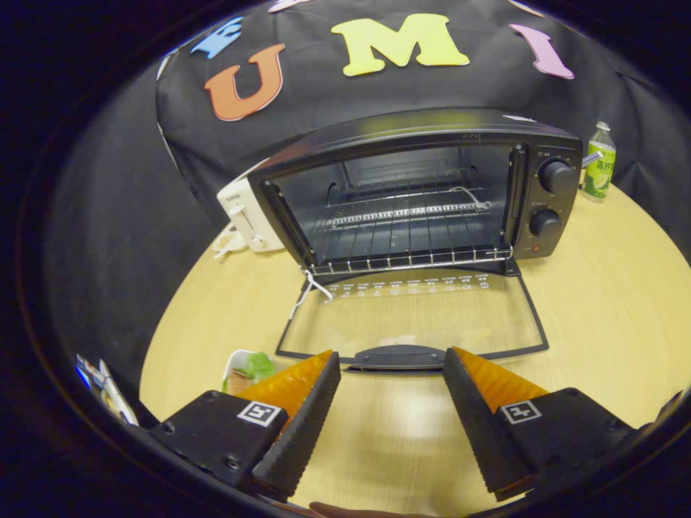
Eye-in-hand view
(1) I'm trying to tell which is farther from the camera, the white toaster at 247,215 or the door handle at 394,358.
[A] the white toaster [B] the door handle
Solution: A
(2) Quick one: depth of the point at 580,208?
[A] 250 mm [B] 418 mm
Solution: A
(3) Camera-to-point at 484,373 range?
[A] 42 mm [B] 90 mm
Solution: B
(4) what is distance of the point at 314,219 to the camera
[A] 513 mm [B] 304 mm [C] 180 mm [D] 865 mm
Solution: B
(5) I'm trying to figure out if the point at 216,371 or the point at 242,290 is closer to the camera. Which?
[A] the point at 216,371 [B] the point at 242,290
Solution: A
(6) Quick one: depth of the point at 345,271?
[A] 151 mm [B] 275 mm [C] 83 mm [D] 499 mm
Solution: B
